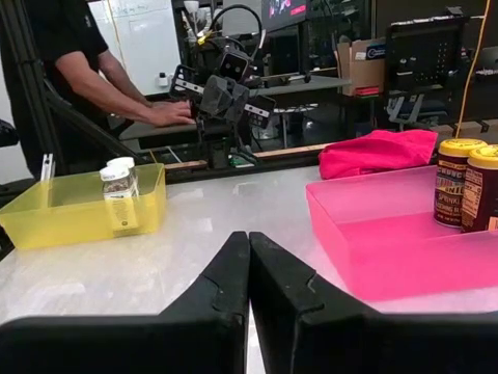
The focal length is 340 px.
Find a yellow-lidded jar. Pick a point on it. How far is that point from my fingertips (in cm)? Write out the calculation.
Where the fingertips would meet: at (251, 246), depth ~ 10.9 cm
Yellow-lidded jar: at (455, 149), depth ~ 40.6 cm
Forward = object depth - fingertip depth = 40.6 - 10.9 = 29.7 cm
Right of the fingertips ~ 27.8 cm
Down from the fingertips ~ -6.6 cm
Straight-line distance = sqrt(forward**2 + right**2 + down**2) = sqrt(29.7**2 + 27.8**2 + (-6.6)**2) = 41.2 cm
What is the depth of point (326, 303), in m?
0.06
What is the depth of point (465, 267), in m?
0.32
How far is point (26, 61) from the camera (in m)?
0.67
